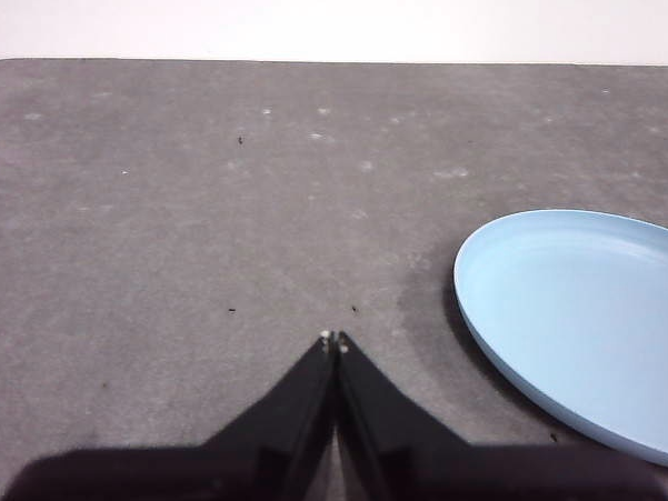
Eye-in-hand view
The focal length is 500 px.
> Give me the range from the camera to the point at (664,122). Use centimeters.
60.2
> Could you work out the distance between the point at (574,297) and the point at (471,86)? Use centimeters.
43.5
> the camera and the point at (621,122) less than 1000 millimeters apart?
yes
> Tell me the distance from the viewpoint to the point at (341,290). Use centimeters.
31.7
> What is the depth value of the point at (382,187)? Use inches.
17.0
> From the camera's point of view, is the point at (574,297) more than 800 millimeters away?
no
